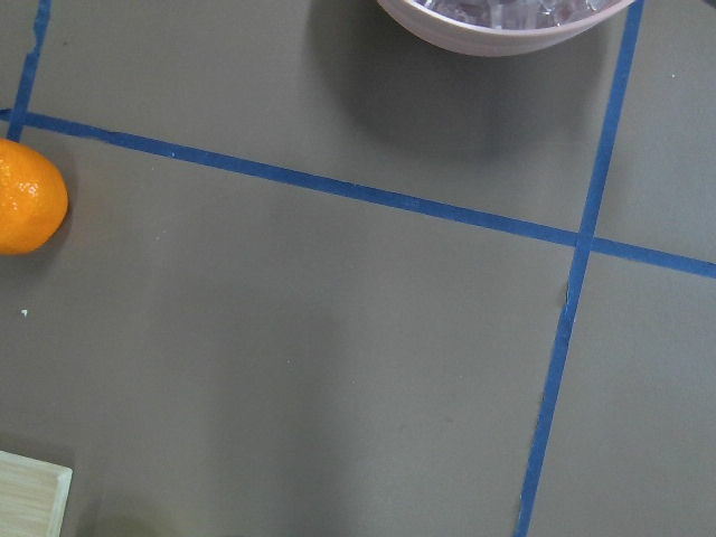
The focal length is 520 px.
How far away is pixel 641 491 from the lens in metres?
0.35

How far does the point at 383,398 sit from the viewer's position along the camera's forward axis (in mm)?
353

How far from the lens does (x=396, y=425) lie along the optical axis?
35.3 centimetres

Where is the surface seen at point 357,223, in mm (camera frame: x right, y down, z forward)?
(-1, -30, 355)

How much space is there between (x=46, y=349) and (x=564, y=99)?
0.40 meters

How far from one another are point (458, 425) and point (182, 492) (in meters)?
0.19

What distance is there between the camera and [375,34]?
356 millimetres

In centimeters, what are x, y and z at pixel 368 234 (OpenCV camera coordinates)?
(0.6, -2.2, 35.5)

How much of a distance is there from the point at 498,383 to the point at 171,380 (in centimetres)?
22.4

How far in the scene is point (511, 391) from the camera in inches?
13.84

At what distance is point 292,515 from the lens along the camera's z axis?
35.4 centimetres

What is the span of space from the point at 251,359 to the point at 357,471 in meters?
0.10

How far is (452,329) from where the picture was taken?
1.157 ft

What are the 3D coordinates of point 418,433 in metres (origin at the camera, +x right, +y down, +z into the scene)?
(0.041, 0.114, 0.352)

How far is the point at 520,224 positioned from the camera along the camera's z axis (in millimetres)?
353

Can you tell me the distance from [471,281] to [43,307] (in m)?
0.30

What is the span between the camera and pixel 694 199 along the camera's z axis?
35.1 cm

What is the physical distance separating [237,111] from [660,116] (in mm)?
289
